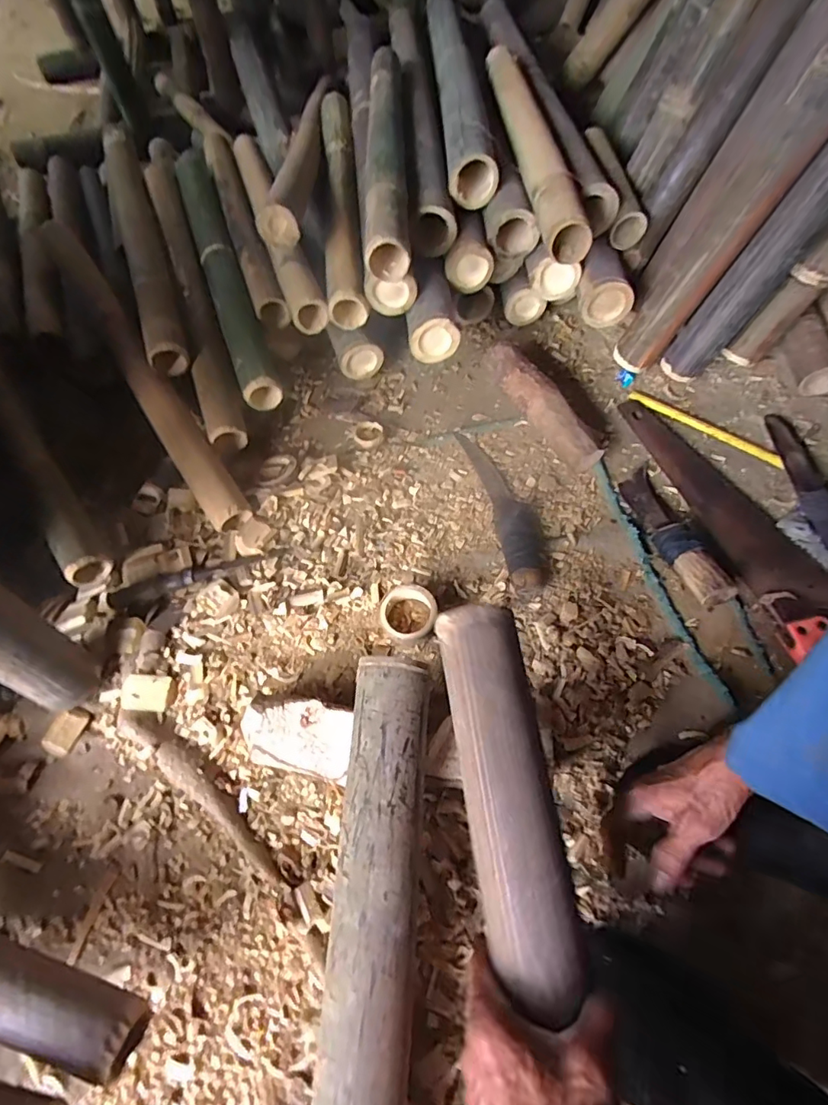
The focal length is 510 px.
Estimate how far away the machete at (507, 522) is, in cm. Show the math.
Edges: (468, 438), (528, 593)
True size parallel to the image plane ≈ 23.9 cm
Size in the image = √((528 - 468)² + (593 - 438)²) = 166 px
Distance = focal length × true size / size in the image = 510 × 23.9 / 166 = 73.4 cm
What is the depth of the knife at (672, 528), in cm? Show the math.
Edges: (627, 479), (724, 603)
True size parallel to the image plane ≈ 21.2 cm
Size in the image = √((724 - 627)² + (603 - 479)²) = 157 px
Distance = focal length × true size / size in the image = 510 × 21.2 / 157 = 68.9 cm
